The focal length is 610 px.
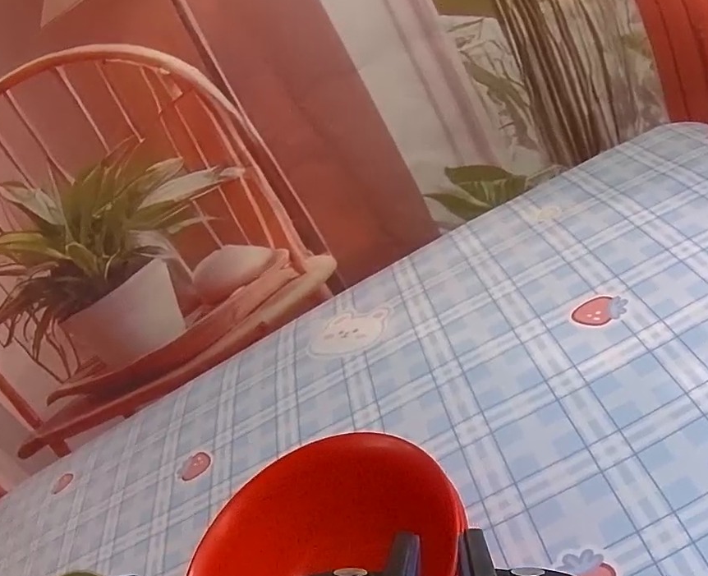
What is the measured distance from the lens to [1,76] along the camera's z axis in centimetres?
49.5

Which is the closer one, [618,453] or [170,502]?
[618,453]

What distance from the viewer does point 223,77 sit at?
1.767 ft

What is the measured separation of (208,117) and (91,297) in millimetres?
221

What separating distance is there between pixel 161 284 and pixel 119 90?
0.667ft

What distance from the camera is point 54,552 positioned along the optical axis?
1.292 ft

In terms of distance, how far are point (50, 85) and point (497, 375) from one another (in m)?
0.481

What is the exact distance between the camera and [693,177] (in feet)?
1.199

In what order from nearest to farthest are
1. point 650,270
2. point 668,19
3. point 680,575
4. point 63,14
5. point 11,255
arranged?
point 680,575 < point 650,270 < point 63,14 < point 668,19 < point 11,255

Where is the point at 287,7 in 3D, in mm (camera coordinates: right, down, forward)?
(-66, -256, 518)

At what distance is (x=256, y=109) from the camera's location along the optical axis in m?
0.560

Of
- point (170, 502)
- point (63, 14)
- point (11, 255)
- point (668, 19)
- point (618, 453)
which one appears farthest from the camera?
point (11, 255)

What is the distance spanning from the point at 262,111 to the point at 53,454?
49.2 centimetres

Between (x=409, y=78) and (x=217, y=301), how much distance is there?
29.5 centimetres

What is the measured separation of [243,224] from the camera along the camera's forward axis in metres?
0.612

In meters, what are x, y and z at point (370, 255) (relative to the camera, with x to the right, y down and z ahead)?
(0.016, -0.035, 0.650)

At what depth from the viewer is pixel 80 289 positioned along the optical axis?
23.81 inches

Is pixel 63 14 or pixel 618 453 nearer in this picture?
pixel 618 453

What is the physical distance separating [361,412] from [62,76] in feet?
1.402

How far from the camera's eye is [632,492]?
0.695 feet

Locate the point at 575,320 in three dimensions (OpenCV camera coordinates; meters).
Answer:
(0.117, 0.015, 0.312)

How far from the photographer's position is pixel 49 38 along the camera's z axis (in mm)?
490

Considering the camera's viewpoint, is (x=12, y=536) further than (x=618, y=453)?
Yes
